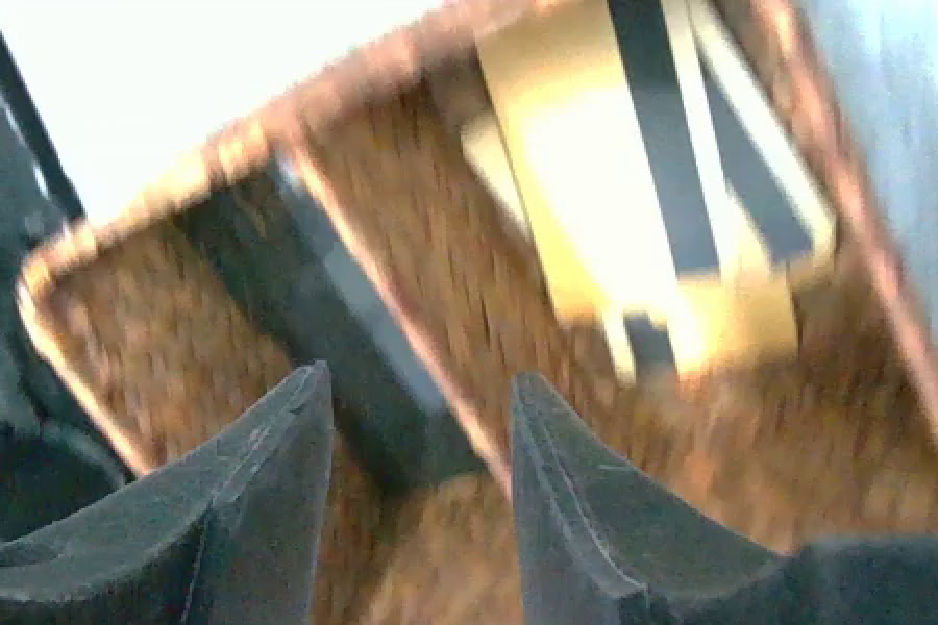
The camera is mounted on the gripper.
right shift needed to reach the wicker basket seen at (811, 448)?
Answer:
yes
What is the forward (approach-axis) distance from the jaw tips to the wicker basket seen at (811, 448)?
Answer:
4.4 centimetres ahead.
